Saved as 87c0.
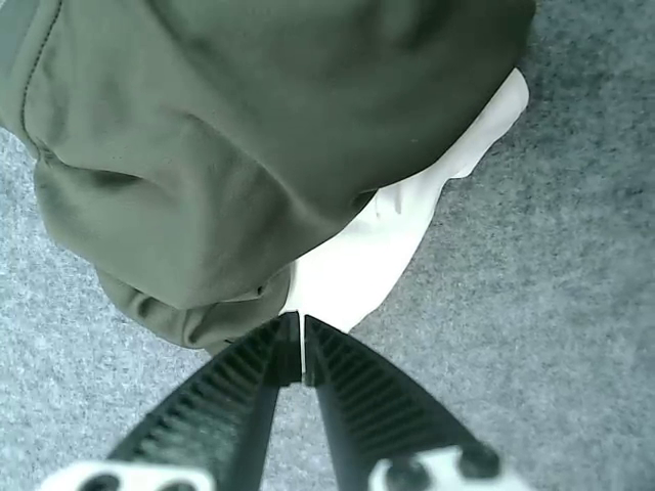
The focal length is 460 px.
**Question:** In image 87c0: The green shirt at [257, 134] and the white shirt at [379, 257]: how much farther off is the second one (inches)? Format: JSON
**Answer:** {"result_in": 1.8}

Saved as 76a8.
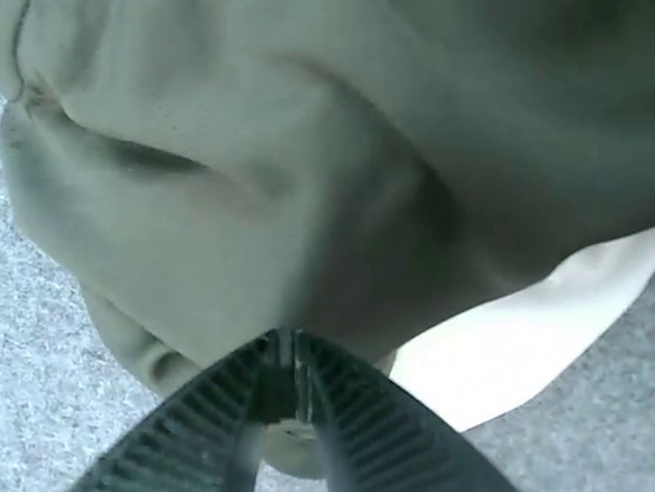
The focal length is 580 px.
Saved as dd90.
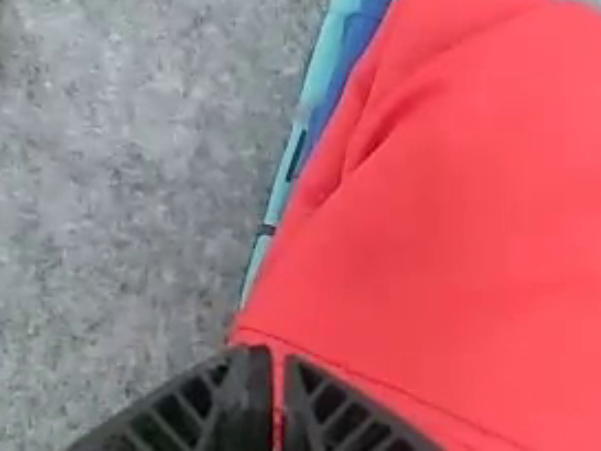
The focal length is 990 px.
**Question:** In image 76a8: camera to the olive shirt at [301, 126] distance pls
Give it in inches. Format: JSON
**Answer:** {"result_in": 4.3}

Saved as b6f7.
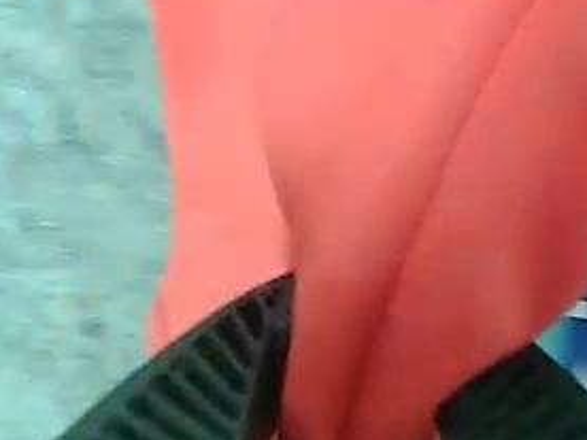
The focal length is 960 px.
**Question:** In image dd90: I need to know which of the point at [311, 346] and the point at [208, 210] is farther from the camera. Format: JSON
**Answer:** {"result": "point at [208, 210]"}

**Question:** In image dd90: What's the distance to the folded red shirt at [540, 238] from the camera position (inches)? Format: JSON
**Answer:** {"result_in": 11.7}

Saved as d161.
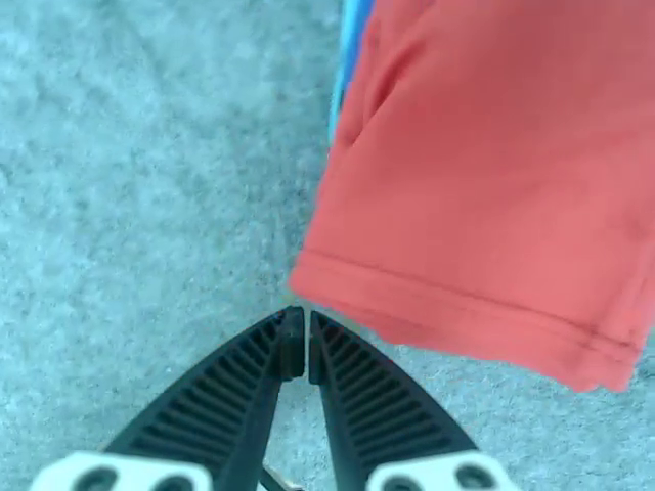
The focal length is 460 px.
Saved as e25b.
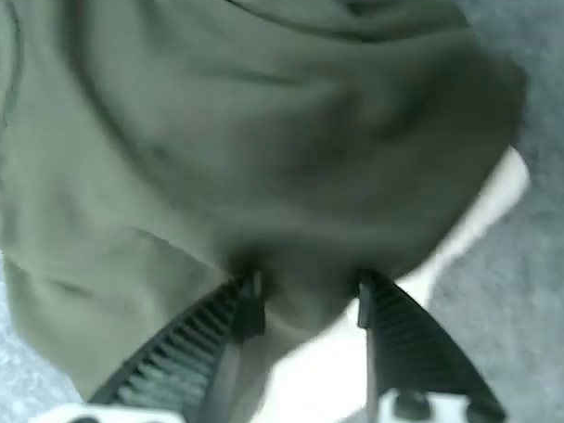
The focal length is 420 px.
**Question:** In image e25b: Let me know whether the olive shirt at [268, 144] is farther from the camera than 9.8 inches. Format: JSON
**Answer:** {"result": false}

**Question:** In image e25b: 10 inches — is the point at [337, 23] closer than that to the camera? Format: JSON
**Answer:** {"result": true}

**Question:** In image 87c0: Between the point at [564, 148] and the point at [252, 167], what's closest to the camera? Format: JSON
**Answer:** {"result": "point at [252, 167]"}

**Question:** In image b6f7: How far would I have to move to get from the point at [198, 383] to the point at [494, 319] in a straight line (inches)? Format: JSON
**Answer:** {"result_in": 1.3}

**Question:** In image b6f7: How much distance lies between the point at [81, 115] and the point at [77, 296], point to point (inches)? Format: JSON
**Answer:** {"result_in": 2.0}

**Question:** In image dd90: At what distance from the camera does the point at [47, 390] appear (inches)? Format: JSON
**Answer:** {"result_in": 12.1}

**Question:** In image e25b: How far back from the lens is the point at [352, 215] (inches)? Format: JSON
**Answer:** {"result_in": 5.1}

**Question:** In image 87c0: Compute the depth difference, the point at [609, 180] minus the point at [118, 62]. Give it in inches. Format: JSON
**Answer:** {"result_in": 2.1}

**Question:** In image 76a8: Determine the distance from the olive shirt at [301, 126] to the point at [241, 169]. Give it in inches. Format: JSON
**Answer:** {"result_in": 0.6}

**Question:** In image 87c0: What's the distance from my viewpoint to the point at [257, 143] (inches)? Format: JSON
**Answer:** {"result_in": 5.8}

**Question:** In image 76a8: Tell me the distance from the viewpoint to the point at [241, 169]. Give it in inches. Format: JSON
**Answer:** {"result_in": 4.6}

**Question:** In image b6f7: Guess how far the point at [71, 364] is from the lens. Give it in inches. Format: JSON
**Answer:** {"result_in": 11.1}

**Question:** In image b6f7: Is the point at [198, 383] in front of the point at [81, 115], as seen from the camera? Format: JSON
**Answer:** {"result": true}

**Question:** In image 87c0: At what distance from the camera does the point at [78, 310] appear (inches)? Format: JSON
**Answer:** {"result_in": 10.5}

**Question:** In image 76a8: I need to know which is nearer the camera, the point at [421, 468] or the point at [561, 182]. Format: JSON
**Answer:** {"result": "point at [421, 468]"}

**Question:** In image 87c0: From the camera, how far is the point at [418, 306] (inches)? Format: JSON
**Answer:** {"result_in": 9.1}

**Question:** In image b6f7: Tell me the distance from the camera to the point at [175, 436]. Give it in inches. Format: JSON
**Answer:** {"result_in": 4.0}

